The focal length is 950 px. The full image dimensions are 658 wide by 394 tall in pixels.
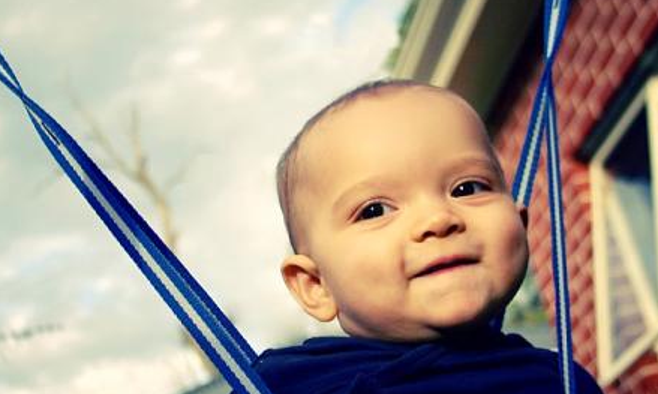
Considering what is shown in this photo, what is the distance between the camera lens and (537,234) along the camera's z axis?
583 centimetres

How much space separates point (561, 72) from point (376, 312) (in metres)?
4.24

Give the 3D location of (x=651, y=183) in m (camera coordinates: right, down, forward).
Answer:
(1.74, -0.07, 5.22)

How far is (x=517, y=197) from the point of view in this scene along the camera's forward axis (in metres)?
1.71

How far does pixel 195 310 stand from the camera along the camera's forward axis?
129 centimetres

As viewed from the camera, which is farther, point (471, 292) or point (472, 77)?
point (472, 77)

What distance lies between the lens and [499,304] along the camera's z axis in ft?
4.91

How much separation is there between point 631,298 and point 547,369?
3.99 m

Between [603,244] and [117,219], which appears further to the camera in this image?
[603,244]

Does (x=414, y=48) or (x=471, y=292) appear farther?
(x=414, y=48)

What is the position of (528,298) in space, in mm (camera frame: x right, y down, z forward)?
(4119, 2113, 19791)

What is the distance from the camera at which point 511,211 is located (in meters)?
1.53

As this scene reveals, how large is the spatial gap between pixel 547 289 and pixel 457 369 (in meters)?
4.80

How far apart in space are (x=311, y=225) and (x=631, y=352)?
3.80 metres

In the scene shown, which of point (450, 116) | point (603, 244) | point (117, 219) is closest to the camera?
point (117, 219)

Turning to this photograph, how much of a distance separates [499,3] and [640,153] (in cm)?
111

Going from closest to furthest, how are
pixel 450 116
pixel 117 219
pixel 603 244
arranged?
pixel 117 219 → pixel 450 116 → pixel 603 244

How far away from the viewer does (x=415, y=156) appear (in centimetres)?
150

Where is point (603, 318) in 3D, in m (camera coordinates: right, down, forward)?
(1.51, 0.67, 5.28)

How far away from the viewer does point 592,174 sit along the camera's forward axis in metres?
5.39

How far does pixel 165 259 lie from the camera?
1307 millimetres

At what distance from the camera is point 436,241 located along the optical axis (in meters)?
1.43

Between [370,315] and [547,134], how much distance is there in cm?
51
